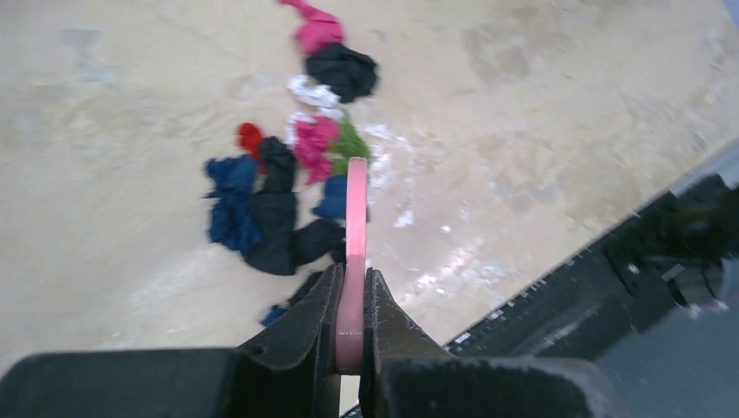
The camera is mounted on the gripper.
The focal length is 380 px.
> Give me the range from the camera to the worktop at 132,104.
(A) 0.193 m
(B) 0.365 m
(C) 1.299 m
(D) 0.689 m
(B) 0.365 m
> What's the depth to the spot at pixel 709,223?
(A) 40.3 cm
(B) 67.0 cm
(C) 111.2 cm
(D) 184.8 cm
(A) 40.3 cm
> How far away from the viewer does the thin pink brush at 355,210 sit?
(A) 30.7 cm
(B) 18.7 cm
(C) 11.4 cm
(B) 18.7 cm
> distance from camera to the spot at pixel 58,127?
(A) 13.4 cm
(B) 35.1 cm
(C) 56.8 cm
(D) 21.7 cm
(B) 35.1 cm
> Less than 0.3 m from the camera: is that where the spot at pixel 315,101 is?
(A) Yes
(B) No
(B) No
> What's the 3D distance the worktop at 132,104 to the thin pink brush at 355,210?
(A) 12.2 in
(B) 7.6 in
(A) 12.2 in
